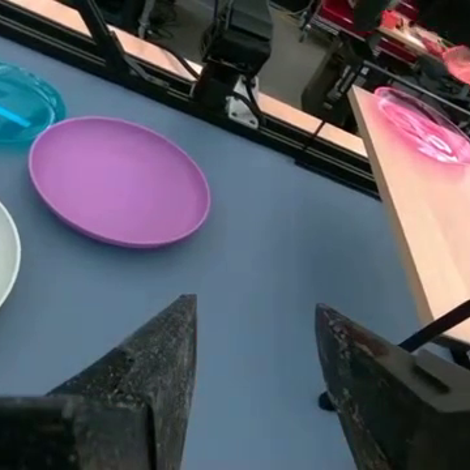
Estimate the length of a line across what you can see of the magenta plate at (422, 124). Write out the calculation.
Actual size ≈ 15.1 cm
Edges: (376, 90), (468, 164)
Apparent size = √((468 − 376)² + (164 − 90)²) = 118 px
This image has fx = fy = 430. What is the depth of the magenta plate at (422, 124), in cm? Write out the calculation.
Distance from the camera = focal length × actual size ÷ apparent size = 430 × 15.1 ÷ 118 = 55.0 cm
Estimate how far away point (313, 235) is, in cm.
55.4
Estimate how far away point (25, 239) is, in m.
0.37
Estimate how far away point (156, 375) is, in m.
0.07
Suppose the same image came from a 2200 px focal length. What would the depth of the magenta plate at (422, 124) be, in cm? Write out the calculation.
Distance from the camera = focal length × actual size ÷ apparent size = 2200 × 15.1 ÷ 118 = 281.5 cm
